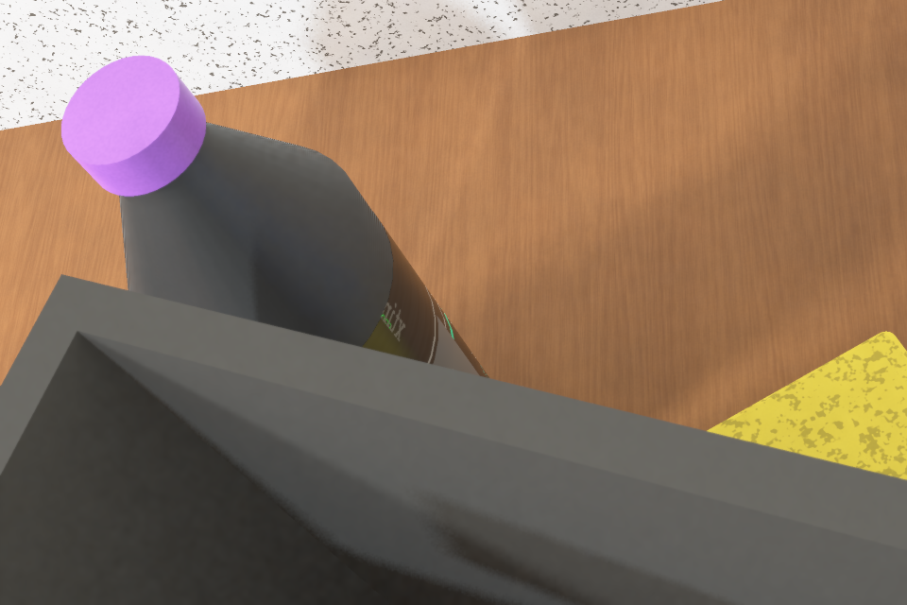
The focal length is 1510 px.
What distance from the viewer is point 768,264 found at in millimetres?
508

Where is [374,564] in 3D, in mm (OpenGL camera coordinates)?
(-21, -68, -394)

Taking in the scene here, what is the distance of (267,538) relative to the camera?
37.3 cm

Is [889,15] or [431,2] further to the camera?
[431,2]

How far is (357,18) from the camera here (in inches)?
23.14

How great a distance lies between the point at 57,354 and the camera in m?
0.296

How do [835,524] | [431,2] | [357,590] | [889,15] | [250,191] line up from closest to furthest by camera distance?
[835,524] < [250,191] < [357,590] < [889,15] < [431,2]

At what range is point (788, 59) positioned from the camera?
0.546 meters

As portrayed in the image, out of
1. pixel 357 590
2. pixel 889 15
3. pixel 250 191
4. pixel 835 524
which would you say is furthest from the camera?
pixel 889 15

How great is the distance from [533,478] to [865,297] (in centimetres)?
25.7

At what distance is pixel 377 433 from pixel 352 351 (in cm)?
1.7

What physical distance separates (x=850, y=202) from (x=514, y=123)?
0.435ft

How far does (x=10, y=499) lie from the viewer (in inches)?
11.41

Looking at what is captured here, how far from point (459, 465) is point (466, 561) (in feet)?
0.253

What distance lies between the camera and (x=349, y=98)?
0.607 m

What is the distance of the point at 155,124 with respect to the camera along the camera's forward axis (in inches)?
13.17

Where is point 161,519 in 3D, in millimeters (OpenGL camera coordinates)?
(-65, -48, -333)

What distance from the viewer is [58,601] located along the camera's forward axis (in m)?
0.308

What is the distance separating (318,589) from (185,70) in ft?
0.952

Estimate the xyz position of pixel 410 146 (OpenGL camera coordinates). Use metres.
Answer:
(-0.017, 0.060, -0.584)

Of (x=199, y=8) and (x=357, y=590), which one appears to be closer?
(x=357, y=590)

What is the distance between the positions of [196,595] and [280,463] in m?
0.043

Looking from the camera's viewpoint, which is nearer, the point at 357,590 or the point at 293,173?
the point at 293,173
